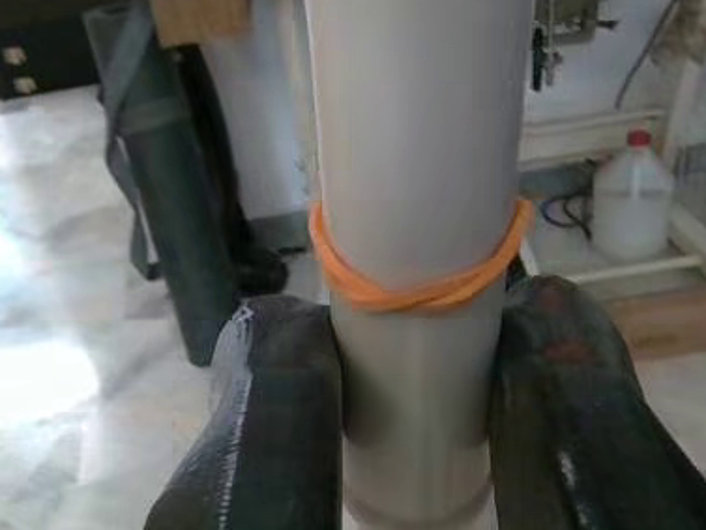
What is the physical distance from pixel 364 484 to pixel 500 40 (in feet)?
0.196

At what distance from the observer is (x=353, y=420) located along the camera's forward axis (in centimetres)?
9.5

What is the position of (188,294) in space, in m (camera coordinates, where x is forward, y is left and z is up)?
(1.246, 0.269, -0.049)

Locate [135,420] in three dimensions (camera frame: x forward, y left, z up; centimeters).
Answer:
(122.7, 35.1, -25.1)

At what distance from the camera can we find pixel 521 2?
68mm

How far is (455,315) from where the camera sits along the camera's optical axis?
0.265 feet

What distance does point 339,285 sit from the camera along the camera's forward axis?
8.2 cm

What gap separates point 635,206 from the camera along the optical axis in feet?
4.414

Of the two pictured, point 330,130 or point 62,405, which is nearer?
point 330,130

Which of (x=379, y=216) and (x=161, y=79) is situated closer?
(x=379, y=216)

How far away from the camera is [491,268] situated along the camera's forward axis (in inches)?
3.11

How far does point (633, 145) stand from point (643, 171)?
5.1 cm

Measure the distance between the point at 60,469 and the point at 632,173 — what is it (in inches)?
41.79

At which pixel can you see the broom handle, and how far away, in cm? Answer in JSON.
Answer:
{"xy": [412, 197], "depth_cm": 7.2}

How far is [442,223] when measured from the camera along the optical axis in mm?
74

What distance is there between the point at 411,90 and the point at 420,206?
0.037 feet

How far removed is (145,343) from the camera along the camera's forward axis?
1408mm
